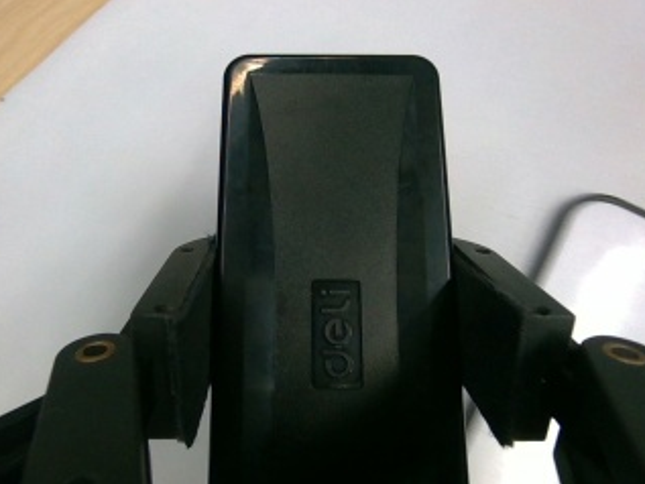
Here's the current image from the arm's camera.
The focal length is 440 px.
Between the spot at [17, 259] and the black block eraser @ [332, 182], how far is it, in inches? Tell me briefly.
About 6.3 inches.
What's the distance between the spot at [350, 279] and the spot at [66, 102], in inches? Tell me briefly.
Straight line: 7.6 inches.
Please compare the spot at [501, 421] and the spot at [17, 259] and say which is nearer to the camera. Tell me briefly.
The closer one is the spot at [501, 421].
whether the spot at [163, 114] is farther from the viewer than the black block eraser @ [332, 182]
yes
